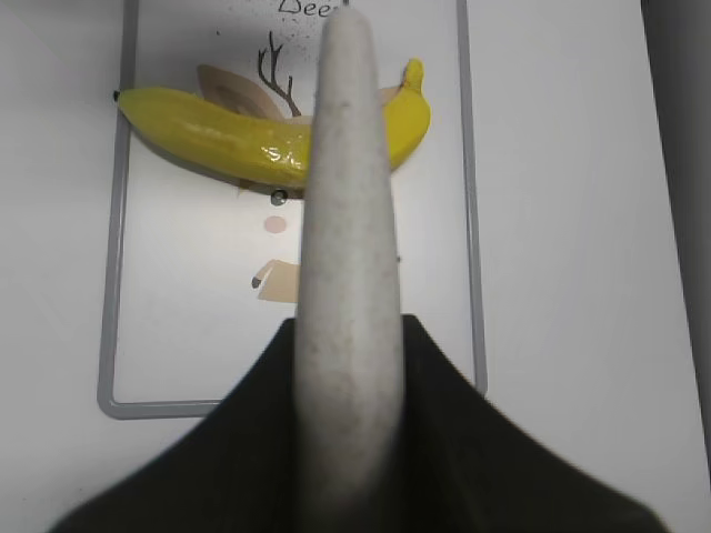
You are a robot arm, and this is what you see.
Operator: How far away does the spot at pixel <90, 386> sit from the point where this was shot? Use millimeters. Use a full sentence.
Robot: In this image, the depth of the spot at pixel <90, 386> is roughly 303 millimeters.
Operator: Is it the case that the spot at pixel <471, 132> lies farther from the camera than the spot at pixel <66, 353>?
Robot: Yep
Operator: For this image, is the spot at pixel <56, 136> less than 180 millimeters away from the camera?
Robot: Nope
Operator: I'd like the distance from the camera to the spot at pixel <92, 468>. Use millimeters. Use a full sentence.
Robot: The z-distance from the camera to the spot at pixel <92, 468> is 296 millimeters.
Operator: Estimate depth: the spot at pixel <239, 28>. Use millimeters. Use a full sentence.
Robot: Seen from the camera, the spot at pixel <239, 28> lies at a depth of 352 millimeters.
Operator: camera to the spot at pixel <522, 287> distance pls
Use millimeters. Use a full sentence.
Robot: The camera sees the spot at pixel <522, 287> at a depth of 359 millimeters.
Operator: I need the actual distance from the spot at pixel <66, 353> to the spot at pixel <239, 28>, not the on-screen one. Use millimeters. Use a full sentence.
Robot: A straight line from the spot at pixel <66, 353> to the spot at pixel <239, 28> would be 222 millimeters long.
